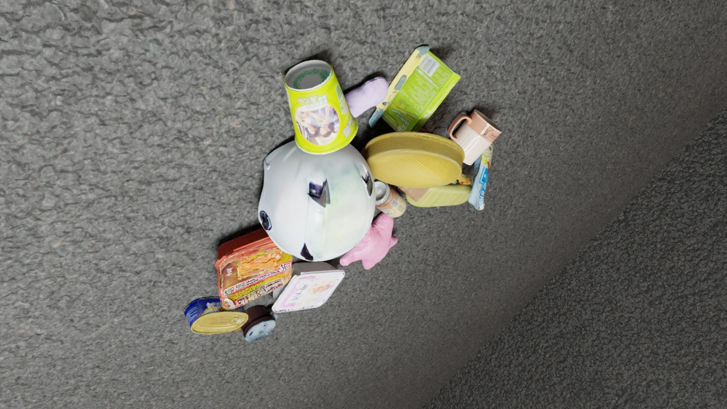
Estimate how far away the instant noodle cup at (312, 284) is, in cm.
128.5
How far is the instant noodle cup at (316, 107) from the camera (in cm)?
85.3
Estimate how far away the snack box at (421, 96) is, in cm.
99.7
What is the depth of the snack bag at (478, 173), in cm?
129.6
